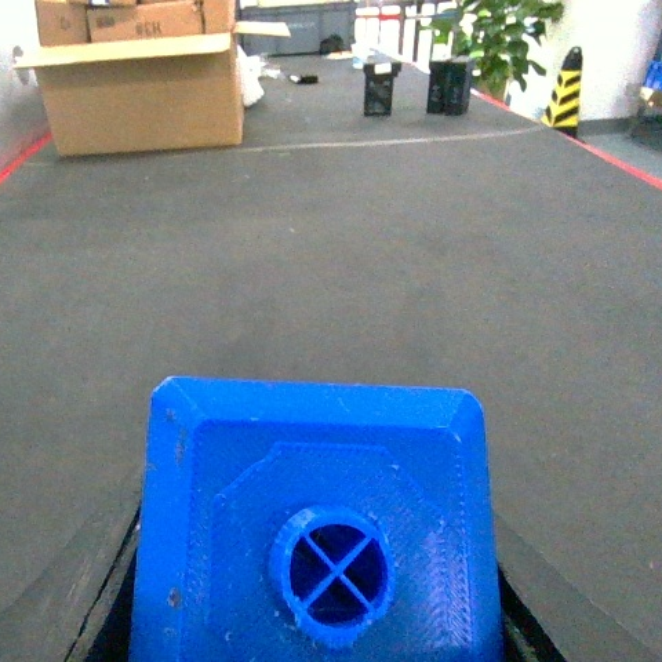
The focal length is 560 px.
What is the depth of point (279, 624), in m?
0.066
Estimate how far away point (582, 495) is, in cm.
42.2
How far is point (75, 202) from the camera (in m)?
1.078
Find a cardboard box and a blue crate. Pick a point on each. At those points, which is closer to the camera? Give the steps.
Cardboard box: pixel (62, 21), depth ≈ 123.5 cm
Blue crate: pixel (316, 524), depth ≈ 6.6 cm
Comparison: 6.6 < 123.5
Closer to the camera: blue crate
